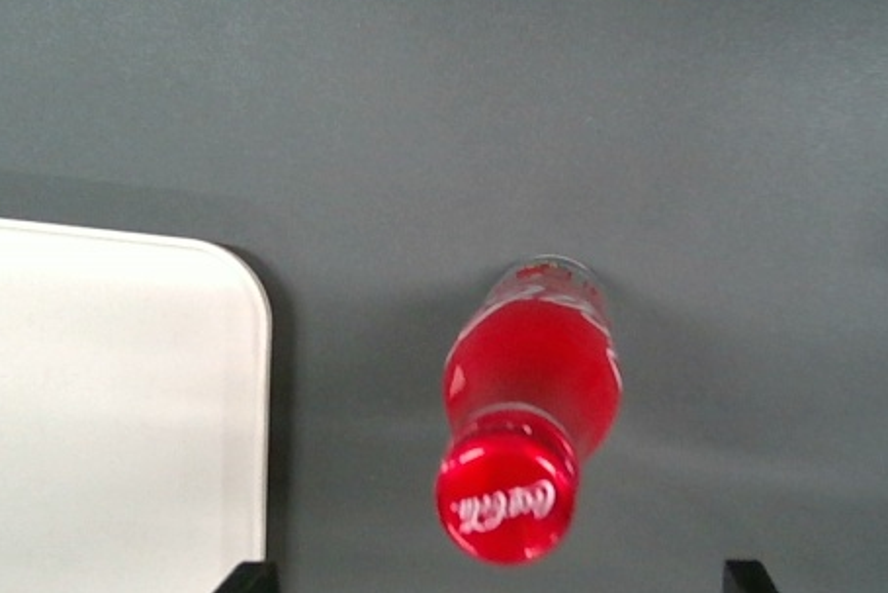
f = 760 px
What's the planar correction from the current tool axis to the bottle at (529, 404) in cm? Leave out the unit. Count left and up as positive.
-0.7, 3.3

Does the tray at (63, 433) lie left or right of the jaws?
left

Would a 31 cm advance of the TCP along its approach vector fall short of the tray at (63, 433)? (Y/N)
N

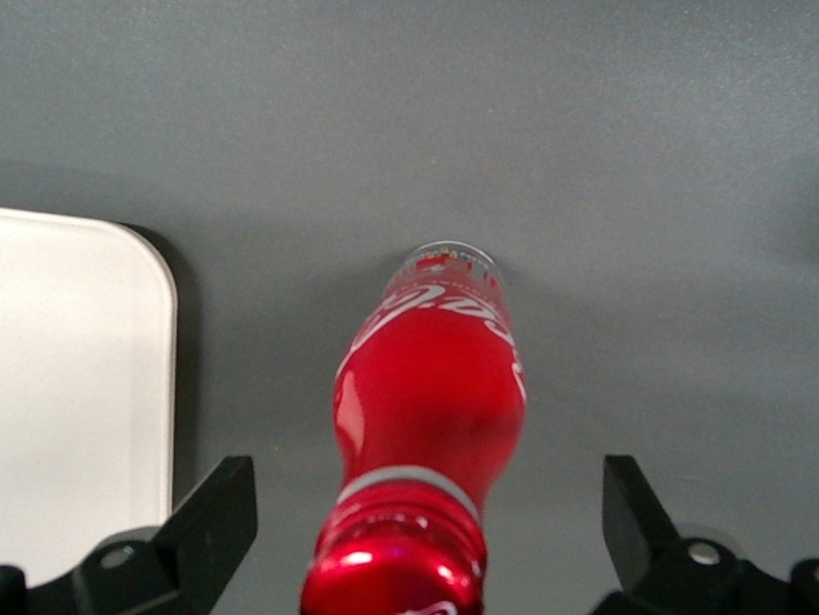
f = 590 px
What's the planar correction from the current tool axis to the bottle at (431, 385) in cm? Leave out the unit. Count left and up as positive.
-0.3, 2.9

